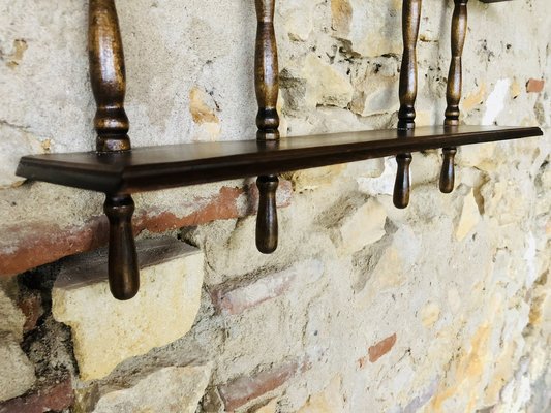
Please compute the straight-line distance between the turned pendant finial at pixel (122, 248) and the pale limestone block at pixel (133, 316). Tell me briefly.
My estimate is 14.8 cm.

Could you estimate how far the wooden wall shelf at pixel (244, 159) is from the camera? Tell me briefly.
63.3 cm, roughly.

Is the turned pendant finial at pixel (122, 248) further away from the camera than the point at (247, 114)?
no

